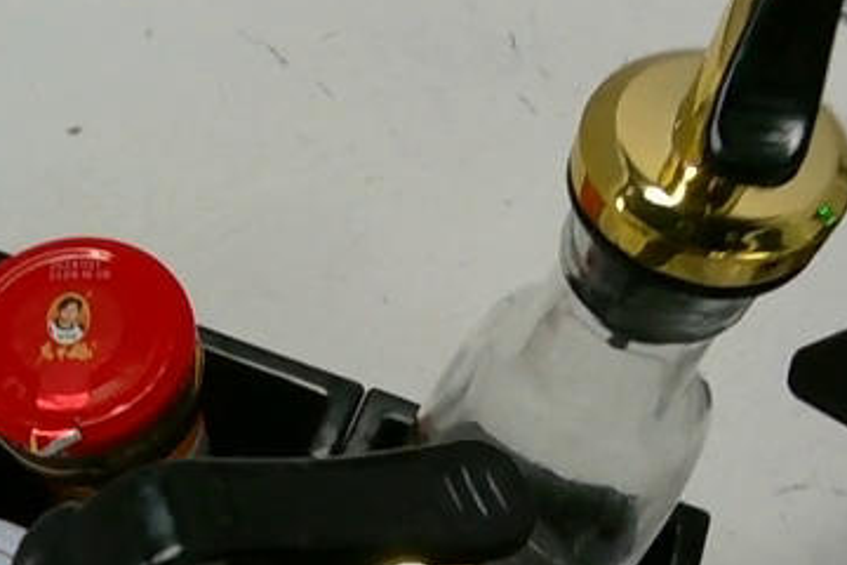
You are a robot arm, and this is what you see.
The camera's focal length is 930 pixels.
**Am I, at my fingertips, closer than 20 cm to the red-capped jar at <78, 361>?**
yes

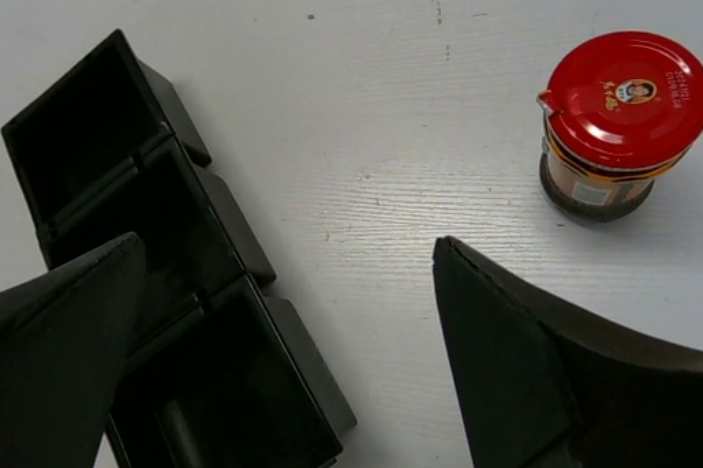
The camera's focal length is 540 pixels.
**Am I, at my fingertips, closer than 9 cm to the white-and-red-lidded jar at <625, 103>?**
no

